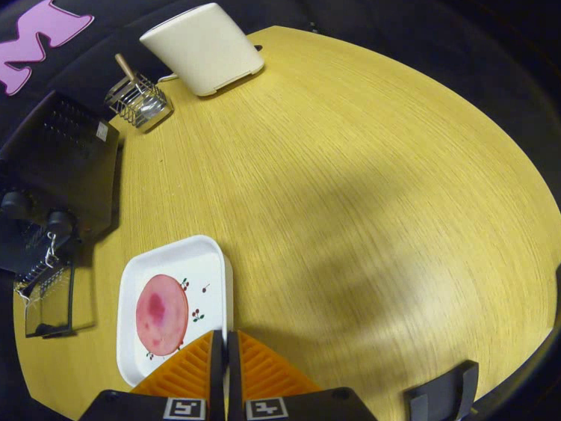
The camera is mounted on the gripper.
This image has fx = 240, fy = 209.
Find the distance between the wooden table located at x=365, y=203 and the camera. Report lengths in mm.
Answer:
190 mm
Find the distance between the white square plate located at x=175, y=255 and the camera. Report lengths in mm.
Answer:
194 mm
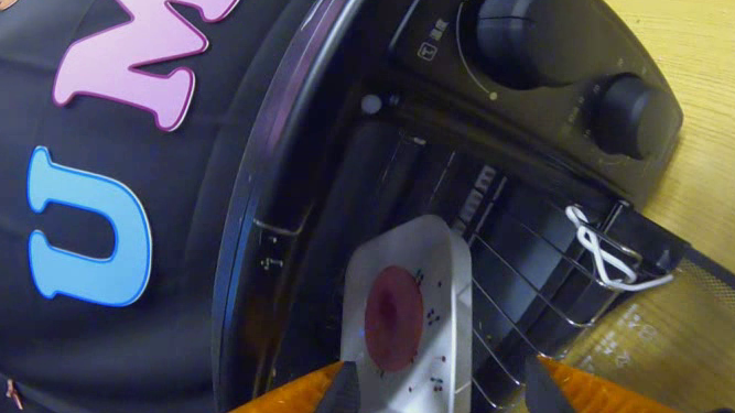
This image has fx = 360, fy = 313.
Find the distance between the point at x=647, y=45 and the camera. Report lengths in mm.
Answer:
178 mm
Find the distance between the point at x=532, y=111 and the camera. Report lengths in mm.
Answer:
99 mm
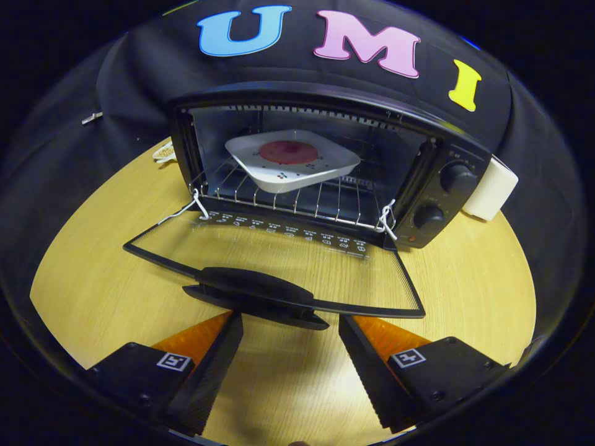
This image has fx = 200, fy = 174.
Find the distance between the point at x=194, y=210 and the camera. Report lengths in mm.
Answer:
277 mm
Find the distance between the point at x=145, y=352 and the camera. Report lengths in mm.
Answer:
54 mm
